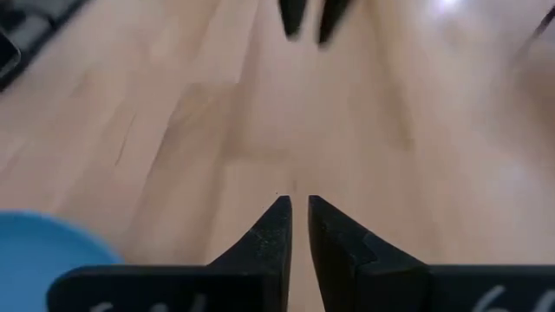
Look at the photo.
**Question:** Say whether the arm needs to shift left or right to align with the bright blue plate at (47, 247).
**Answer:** left

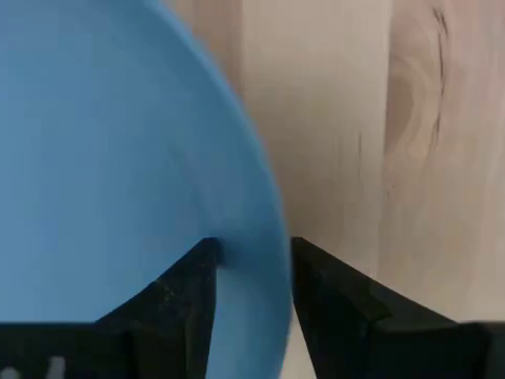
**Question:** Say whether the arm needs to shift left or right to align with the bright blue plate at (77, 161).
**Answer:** left

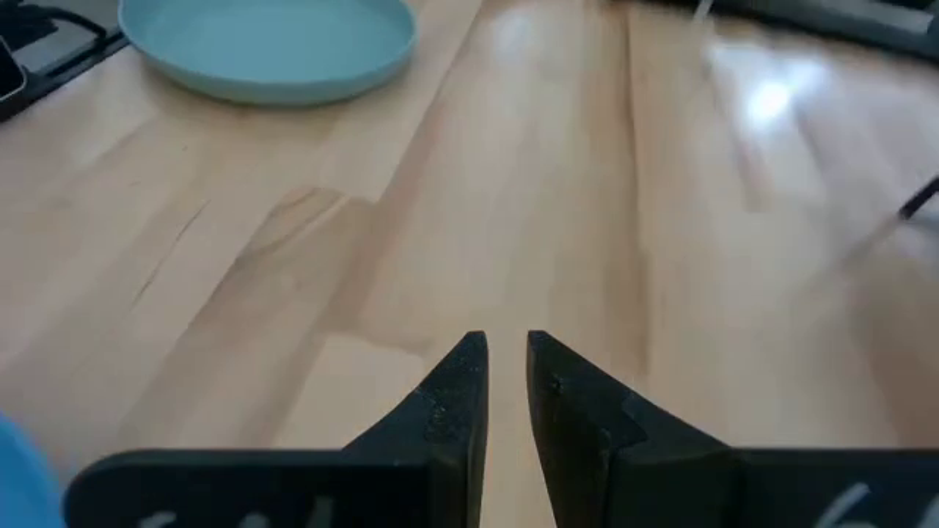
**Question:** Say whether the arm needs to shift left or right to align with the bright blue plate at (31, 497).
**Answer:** left

